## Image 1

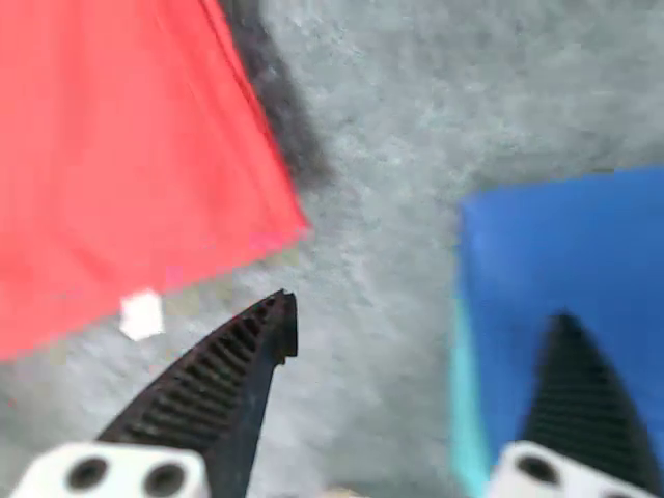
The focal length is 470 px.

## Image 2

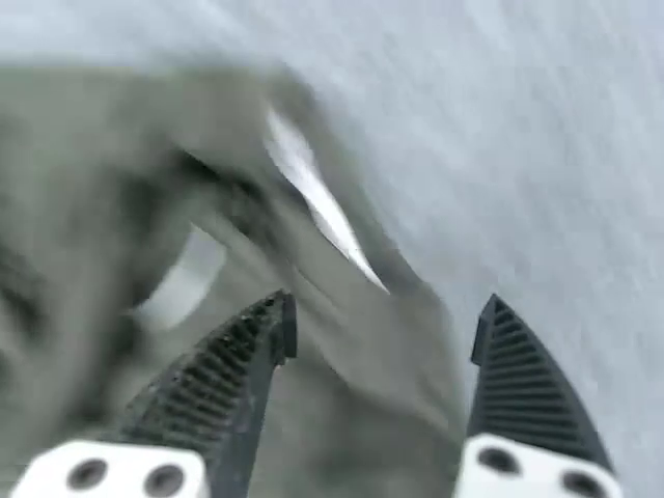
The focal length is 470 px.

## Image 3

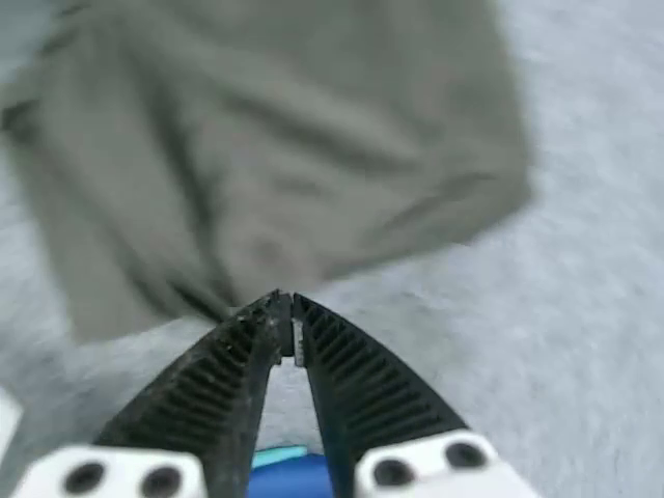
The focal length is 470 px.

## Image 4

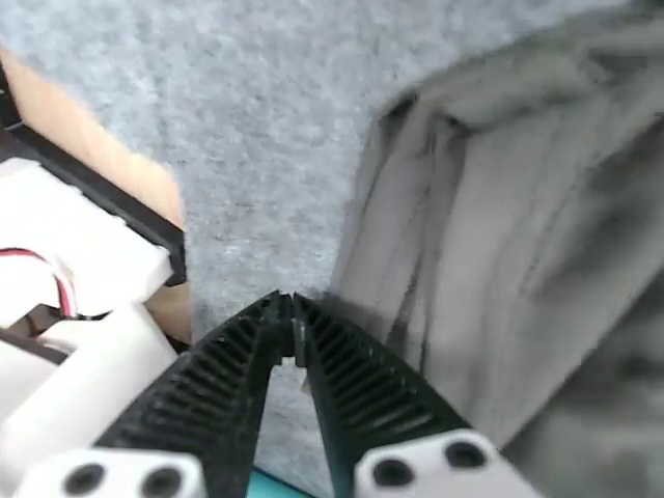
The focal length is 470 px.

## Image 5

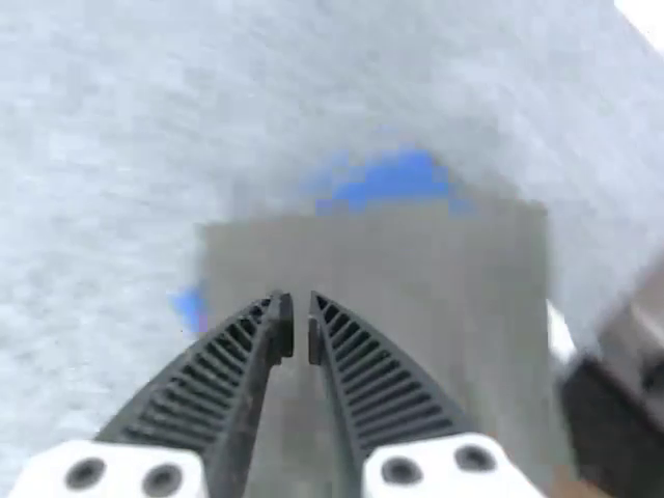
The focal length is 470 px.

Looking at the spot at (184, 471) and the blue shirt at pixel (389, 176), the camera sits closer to the spot at (184, 471).
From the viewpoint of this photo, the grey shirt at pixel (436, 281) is 28 cm away.
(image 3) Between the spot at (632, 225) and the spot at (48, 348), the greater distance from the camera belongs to the spot at (632, 225).
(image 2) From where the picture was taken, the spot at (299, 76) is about 22 cm away.
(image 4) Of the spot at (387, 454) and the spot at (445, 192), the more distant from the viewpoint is the spot at (445, 192).
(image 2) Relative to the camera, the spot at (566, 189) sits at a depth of 25 cm.
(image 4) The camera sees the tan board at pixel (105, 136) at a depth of 13 cm.
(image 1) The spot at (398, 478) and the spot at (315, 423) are 5 cm apart.
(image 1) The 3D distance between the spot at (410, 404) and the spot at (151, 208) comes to 15 cm.
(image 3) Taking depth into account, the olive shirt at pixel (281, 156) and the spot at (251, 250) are 4 cm apart.
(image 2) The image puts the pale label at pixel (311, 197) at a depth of 22 cm.
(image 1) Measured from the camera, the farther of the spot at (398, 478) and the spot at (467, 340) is the spot at (398, 478).
